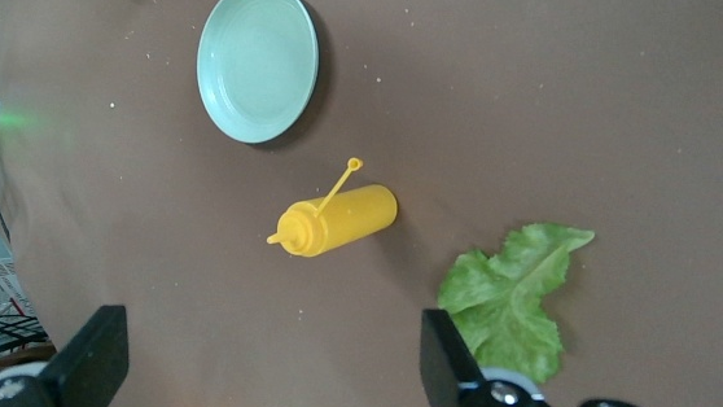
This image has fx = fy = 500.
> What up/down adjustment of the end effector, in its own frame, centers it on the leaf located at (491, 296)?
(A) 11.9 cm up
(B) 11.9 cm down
(B) 11.9 cm down
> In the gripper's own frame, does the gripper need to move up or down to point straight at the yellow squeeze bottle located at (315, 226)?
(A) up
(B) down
(B) down
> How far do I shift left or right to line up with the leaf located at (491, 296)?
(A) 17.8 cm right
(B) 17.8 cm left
(A) 17.8 cm right
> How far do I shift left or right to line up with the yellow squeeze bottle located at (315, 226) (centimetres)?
1.6 cm right
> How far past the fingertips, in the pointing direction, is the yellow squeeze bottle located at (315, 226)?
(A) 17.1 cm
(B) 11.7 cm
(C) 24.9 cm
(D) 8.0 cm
(C) 24.9 cm
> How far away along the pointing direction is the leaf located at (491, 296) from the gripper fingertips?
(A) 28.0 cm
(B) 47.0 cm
(A) 28.0 cm
